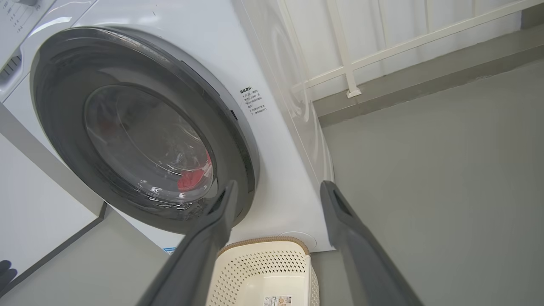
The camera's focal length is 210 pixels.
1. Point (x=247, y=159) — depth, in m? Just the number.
0.365
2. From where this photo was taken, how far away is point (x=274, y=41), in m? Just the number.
0.439
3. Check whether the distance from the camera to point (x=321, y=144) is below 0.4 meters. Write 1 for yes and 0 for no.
0
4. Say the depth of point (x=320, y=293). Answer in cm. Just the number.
53.4
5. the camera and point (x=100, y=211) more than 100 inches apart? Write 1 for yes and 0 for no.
0
